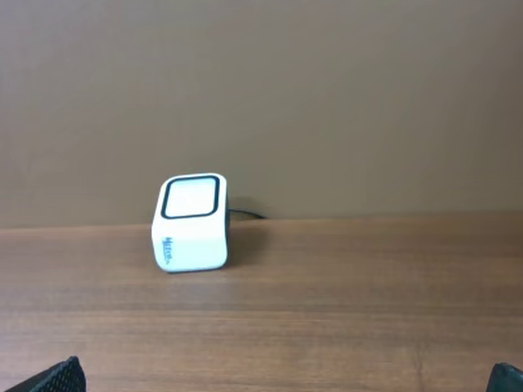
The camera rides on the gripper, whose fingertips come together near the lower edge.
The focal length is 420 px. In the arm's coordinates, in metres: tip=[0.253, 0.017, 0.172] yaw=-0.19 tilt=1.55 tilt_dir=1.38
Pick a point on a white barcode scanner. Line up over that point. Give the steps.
White barcode scanner: pixel (190, 222)
Where the gripper would land: below the image
Offset right in the image ≈ -0.126 m
Offset up in the image ≈ 0.387 m
Image right, in the arm's axes = (cos(yaw), sin(yaw)) = (cos(-0.19), sin(-0.19)) = (0.982, -0.189)
Image up, in the arm's axes = (-sin(yaw), cos(yaw)) = (0.189, 0.982)
Move = offset right × image right + offset up × image up = -0.126 × (0.982, -0.189) + 0.387 × (0.189, 0.982) = (-0.051, 0.404) m
Target = tip + move = (0.253, 0.017) + (-0.051, 0.404) = (0.202, 0.421) m
Distance to move = √((-0.051)² + 0.404²) = 0.407 m
Lined up to begin with (within 0.02 m)? 0.407 ≥ 0.02, so no
